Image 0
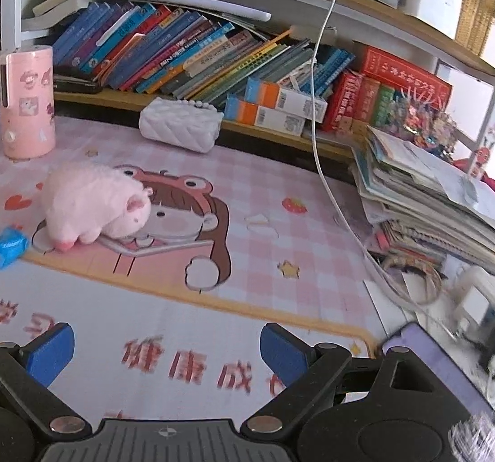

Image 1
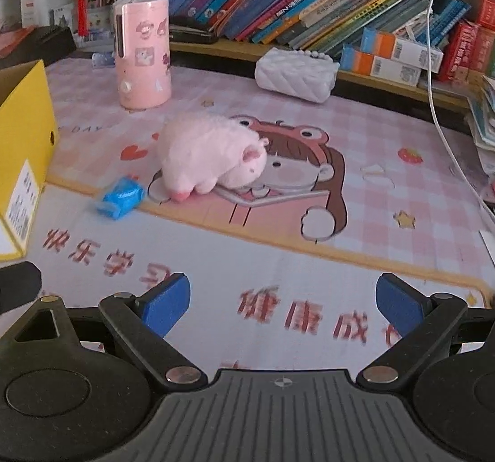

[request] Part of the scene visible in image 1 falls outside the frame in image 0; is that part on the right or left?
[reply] left
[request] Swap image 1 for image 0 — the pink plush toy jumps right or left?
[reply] left
